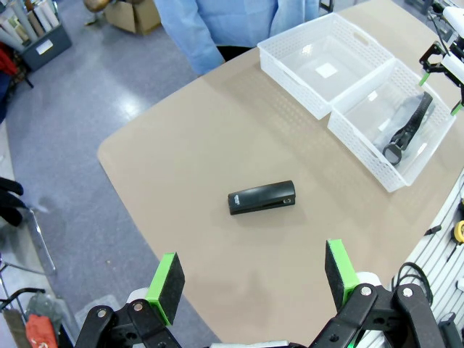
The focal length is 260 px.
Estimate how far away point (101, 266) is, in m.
1.299
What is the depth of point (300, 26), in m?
0.561
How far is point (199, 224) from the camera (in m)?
0.465
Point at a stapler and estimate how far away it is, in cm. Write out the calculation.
Location: (262, 197)
Edges: (228, 204), (294, 192)
Apparent size = sqrt((294 - 228)**2 + (204 - 192)**2) = 67 px
True size ~ 11.2 cm
Distance = focal length * true size / apparent size = 260 * 11.2 / 67 = 43.5 cm
